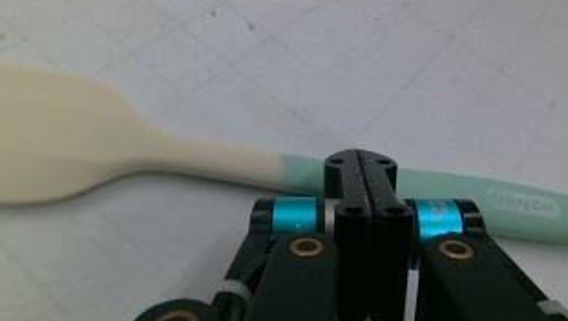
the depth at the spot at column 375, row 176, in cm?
approximately 8.5cm
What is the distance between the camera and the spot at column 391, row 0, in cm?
approximately 16.4cm
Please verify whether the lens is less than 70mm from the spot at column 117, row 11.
nope
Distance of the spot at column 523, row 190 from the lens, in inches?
approximately 4.6in
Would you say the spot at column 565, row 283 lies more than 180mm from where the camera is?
nope
